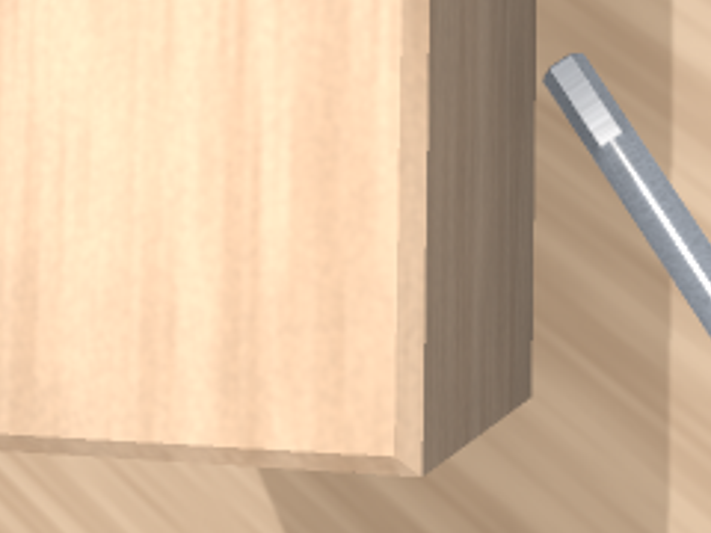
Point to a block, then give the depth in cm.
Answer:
[229, 75], 6.6 cm

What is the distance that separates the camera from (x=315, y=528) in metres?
0.12

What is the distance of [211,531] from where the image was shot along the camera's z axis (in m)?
0.12

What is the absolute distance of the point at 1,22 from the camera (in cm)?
7.2

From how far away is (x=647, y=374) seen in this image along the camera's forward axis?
0.11 m

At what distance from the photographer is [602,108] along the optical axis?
0.10 meters

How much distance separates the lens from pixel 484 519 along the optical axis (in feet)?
0.37

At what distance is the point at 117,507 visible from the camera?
5.00 inches

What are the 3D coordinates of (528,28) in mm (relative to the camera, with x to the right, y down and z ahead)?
(19, -26, 104)

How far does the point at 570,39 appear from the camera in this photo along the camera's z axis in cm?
11.0
